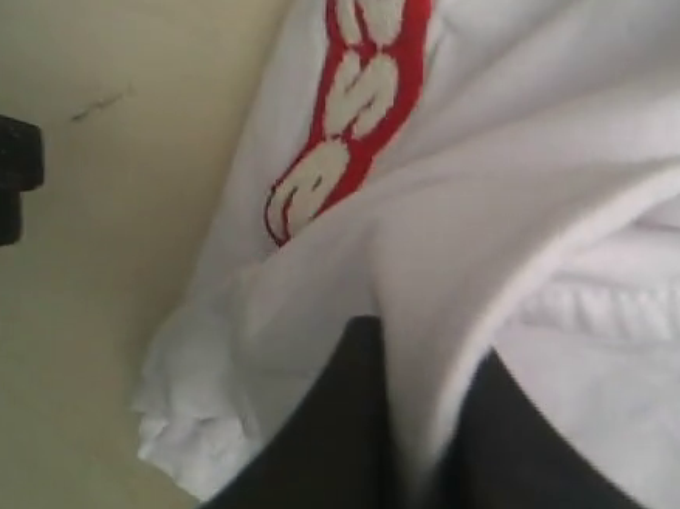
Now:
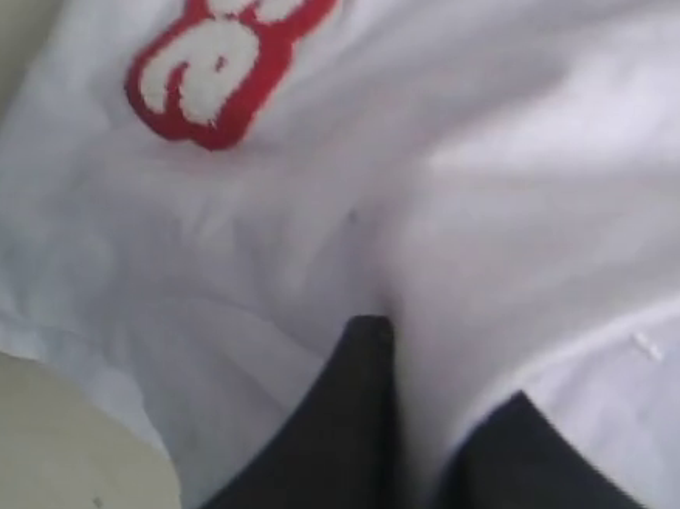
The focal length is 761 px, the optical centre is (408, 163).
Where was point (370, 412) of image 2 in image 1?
on the gripper
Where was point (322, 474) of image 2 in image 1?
on the gripper
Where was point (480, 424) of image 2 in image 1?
on the gripper
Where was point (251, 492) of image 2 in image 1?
on the gripper
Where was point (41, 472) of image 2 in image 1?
out of view
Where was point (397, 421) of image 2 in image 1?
on the gripper
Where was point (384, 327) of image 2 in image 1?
on the gripper
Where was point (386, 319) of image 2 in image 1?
on the gripper
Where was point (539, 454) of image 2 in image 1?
on the gripper
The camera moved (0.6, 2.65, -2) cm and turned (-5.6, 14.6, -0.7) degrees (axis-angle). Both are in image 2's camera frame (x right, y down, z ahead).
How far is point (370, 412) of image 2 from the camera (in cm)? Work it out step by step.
In image 1: it moves with the camera, so can't triangulate
Estimated depth ≈ 8.7 cm
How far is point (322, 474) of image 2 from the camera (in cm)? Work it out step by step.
In image 1: it moves with the camera, so can't triangulate
Estimated depth ≈ 7.5 cm
